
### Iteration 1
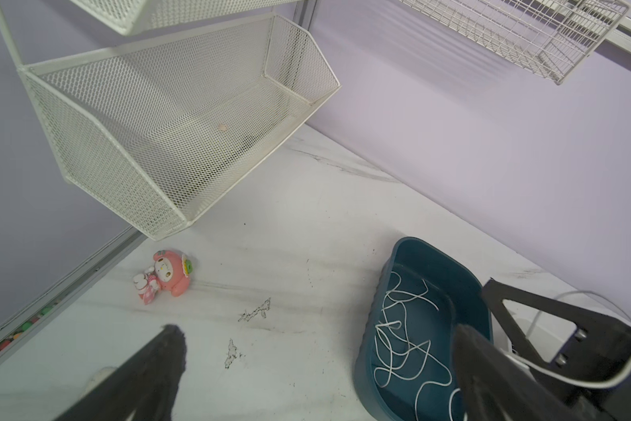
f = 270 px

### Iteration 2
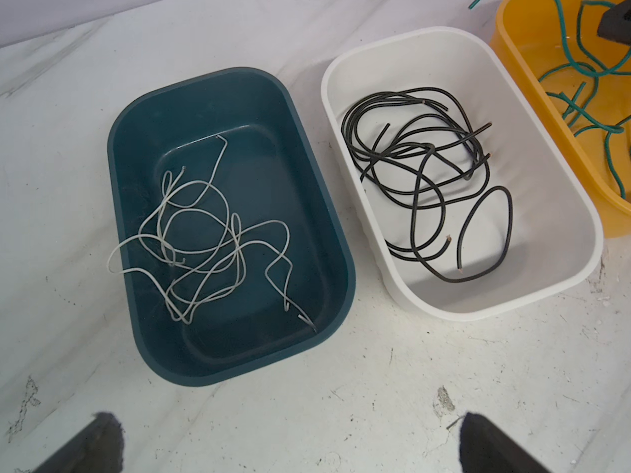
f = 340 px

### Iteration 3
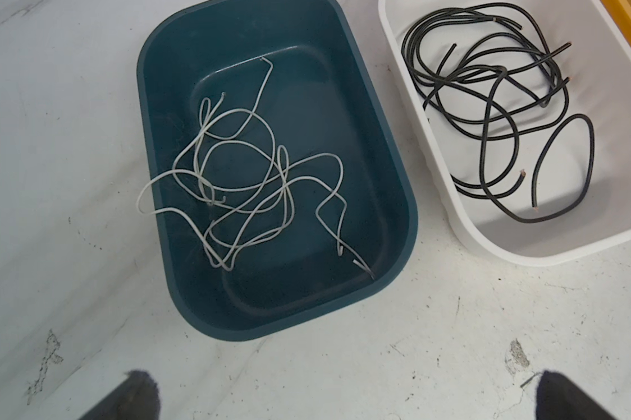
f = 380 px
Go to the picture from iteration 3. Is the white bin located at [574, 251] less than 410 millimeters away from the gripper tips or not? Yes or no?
Yes

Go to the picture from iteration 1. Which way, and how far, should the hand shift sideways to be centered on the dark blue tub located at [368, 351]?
Right: 54 millimeters

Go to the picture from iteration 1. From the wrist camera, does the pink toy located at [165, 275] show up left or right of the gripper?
Left

